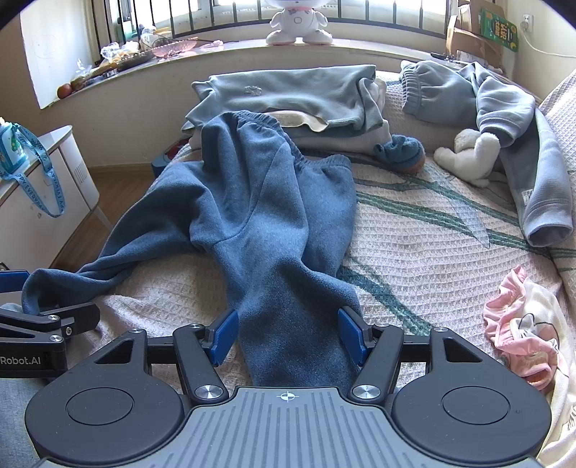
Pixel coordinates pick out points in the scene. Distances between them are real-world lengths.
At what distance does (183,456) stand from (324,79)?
0.475 meters

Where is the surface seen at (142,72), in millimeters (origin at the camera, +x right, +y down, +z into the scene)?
(-538, -643, 714)

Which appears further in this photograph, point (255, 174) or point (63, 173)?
point (63, 173)

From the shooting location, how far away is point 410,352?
0.087 metres

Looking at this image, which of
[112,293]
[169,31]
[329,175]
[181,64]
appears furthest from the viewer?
[169,31]

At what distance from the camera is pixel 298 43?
2.051 feet

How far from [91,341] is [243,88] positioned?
1.380 ft

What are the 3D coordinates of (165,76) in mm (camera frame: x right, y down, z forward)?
(-433, -601, 723)

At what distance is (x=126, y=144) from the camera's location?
0.971 meters

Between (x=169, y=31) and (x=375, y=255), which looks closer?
(x=375, y=255)

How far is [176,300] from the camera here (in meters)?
0.207

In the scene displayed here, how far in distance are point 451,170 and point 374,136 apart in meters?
0.135

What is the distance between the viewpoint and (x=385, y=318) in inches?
7.96

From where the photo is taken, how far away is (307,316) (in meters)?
0.163

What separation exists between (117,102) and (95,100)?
151 millimetres

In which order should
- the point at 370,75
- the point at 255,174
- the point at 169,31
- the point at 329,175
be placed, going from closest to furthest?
1. the point at 255,174
2. the point at 329,175
3. the point at 370,75
4. the point at 169,31

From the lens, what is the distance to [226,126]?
310 millimetres

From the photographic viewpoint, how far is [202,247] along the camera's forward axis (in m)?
0.230

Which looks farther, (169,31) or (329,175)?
(169,31)

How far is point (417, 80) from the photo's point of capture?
1.194 feet

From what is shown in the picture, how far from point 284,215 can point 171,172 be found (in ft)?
0.436

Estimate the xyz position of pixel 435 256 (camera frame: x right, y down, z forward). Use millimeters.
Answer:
(146, 7, 242)

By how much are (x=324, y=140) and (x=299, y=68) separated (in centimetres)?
49.0
